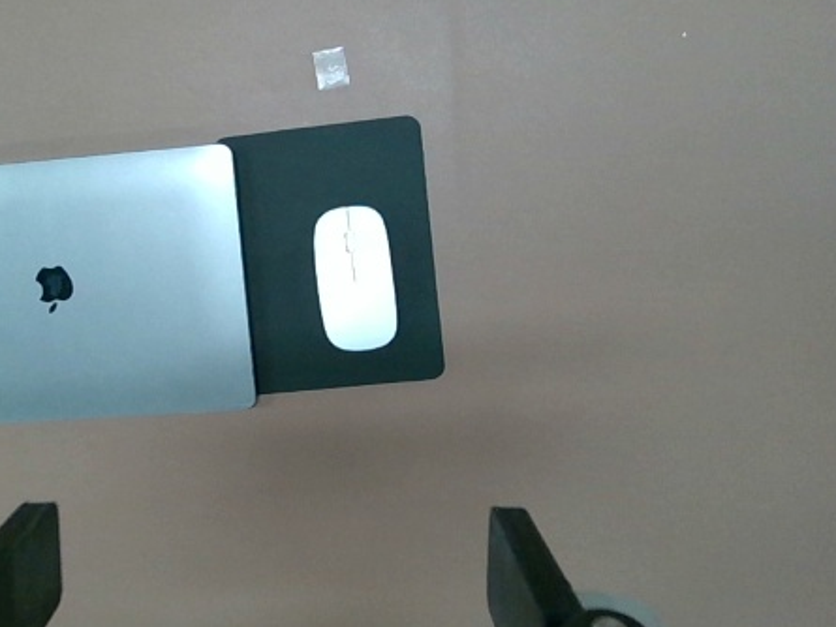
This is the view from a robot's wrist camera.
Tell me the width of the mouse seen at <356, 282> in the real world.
Approximately 0.057 m.
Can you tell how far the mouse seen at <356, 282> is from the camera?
Approximately 0.570 m.
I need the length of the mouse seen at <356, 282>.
Approximately 0.112 m.
